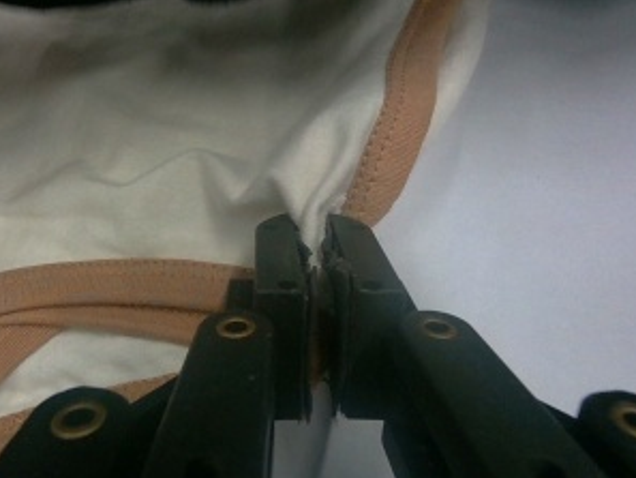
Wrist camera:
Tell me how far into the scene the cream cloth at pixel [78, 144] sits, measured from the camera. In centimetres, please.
Seen from the camera, the cream cloth at pixel [78, 144] lies at a depth of 12.8 centimetres.
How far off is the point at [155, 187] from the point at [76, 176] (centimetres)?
distance from the point at [76, 176] to the point at [155, 187] is roughly 2.5 centimetres
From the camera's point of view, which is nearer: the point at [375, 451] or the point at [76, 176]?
Between the point at [375, 451] and the point at [76, 176], the one more in the foreground is the point at [375, 451].
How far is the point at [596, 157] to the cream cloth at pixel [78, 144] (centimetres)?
Between the point at [596, 157] and the cream cloth at pixel [78, 144], the distance is 14.2 centimetres.
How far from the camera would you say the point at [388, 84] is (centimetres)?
As far as I can tell, the point at [388, 84] is 12.0 centimetres from the camera.
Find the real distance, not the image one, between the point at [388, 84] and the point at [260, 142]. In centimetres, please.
Measured point to point, the point at [388, 84] and the point at [260, 142] are 3.6 centimetres apart.
